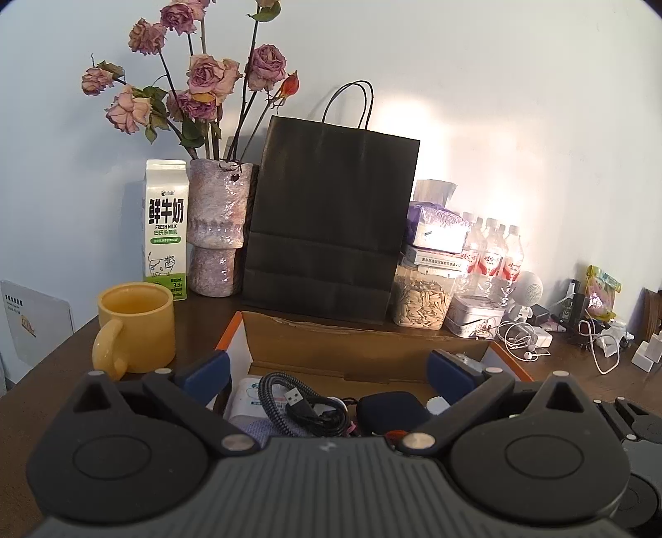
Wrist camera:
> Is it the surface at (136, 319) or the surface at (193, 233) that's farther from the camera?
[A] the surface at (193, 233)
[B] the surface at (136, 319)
A
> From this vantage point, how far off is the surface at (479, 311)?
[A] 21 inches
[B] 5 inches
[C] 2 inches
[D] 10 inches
A
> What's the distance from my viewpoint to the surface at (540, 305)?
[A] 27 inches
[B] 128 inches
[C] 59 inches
A
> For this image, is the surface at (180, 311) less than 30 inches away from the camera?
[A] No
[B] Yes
B
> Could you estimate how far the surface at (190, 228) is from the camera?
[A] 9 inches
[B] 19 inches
B
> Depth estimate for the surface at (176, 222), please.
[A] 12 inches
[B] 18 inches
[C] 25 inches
B
